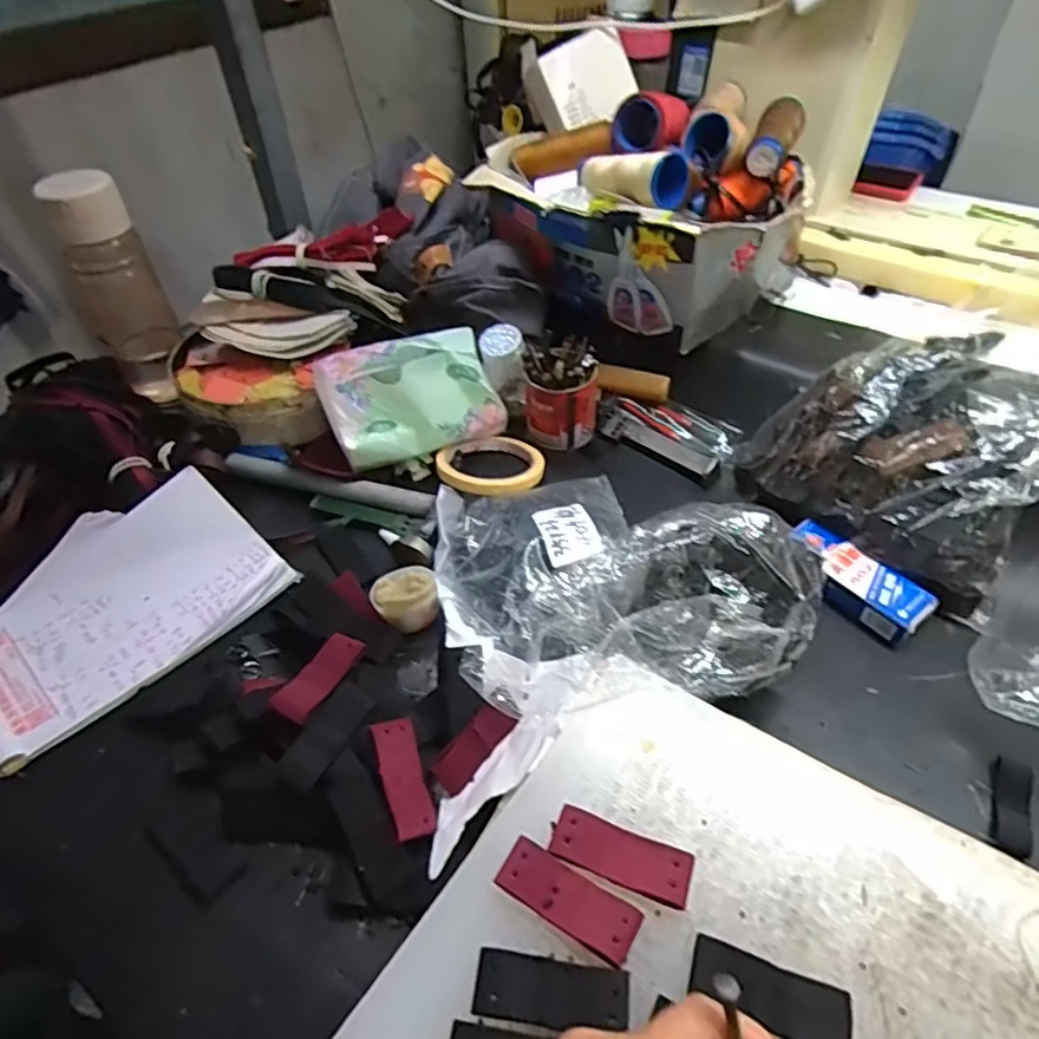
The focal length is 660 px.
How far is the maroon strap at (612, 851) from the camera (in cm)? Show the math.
Opposite edges: (552, 828), (690, 885)
True size ~ 7.3 cm
Size in pixels = sqrt((690 - 552)**2 + (885 - 828)**2) = 149 px
Depth = focal length * true size / size in pixels = 660 * 7.3 / 149 = 32.3 cm
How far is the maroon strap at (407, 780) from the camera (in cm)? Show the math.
Opposite edges: (387, 721), (419, 838)
True size ~ 7.0 cm
Size in pixels = sqrt((419 - 387)**2 + (838 - 721)**2) = 121 px
Depth = focal length * true size / size in pixels = 660 * 7.0 / 121 = 38.2 cm
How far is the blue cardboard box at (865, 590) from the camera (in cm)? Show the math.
Opposite edges: (794, 527), (931, 616)
True size ~ 11.9 cm
Size in pixels = sqrt((931 - 794)**2 + (616 - 527)**2) = 163 px
Depth = focal length * true size / size in pixels = 660 * 11.9 / 163 = 48.2 cm
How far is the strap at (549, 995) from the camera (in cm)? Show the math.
Opposite edges: (475, 981), (629, 1008)
True size ~ 6.8 cm
Size in pixels = sqrt((629 - 475)**2 + (1008 - 981)**2) = 156 px
Depth = focal length * true size / size in pixels = 660 * 6.8 / 156 = 28.8 cm
